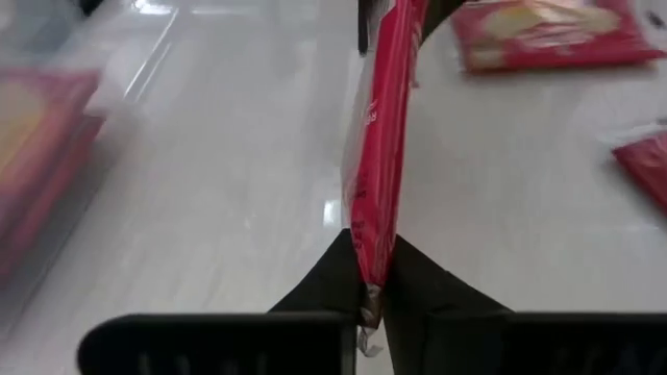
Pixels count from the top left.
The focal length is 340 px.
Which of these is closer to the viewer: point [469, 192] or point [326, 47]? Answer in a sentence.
Of point [469, 192] and point [326, 47], nearest the camera position is point [469, 192].
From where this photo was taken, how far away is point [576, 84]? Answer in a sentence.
In this image, the depth of point [576, 84] is roughly 0.280 m.
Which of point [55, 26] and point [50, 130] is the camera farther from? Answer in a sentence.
Of point [55, 26] and point [50, 130], the more remote from the camera is point [55, 26].
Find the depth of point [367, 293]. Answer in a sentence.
From the lens, point [367, 293] is about 0.079 m away.
